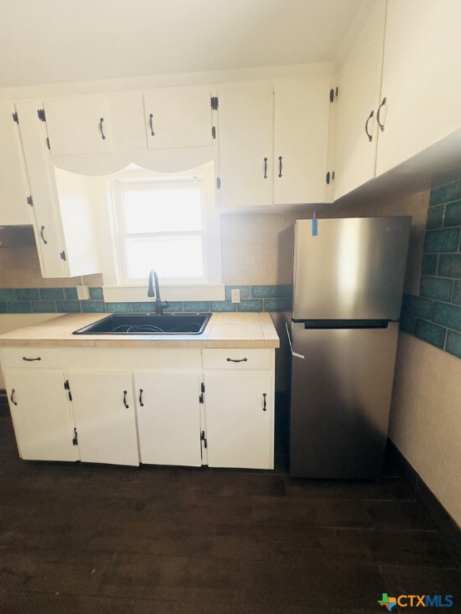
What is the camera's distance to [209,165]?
1835 millimetres

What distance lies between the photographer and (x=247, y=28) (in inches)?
44.7

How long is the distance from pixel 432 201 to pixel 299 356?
1.13 metres

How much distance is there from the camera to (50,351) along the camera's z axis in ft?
5.06

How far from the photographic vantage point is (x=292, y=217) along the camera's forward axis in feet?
6.22

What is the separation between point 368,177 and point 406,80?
321mm

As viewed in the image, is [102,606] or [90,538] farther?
[90,538]

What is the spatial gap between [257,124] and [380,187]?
793 mm

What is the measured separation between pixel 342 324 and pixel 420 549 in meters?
1.14

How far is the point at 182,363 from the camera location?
149 centimetres

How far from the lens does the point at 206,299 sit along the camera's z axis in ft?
6.68

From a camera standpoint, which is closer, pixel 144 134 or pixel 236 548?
pixel 236 548

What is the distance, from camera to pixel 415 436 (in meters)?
1.47

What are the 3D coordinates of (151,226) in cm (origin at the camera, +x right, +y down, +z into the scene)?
(-67, -69, 206)

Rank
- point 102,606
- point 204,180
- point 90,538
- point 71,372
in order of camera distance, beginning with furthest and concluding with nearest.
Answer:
point 204,180 → point 71,372 → point 90,538 → point 102,606

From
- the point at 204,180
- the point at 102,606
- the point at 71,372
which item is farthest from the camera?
the point at 204,180

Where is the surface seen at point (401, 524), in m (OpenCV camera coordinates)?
(0.91, 1.16, 1.31)

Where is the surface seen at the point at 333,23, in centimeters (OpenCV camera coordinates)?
(48, -133, 112)

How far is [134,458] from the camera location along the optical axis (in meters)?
1.62

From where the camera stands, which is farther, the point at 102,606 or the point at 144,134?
the point at 144,134

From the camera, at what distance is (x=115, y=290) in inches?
81.7

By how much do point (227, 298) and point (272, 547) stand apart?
1.53 m

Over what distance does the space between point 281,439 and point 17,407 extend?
190 centimetres
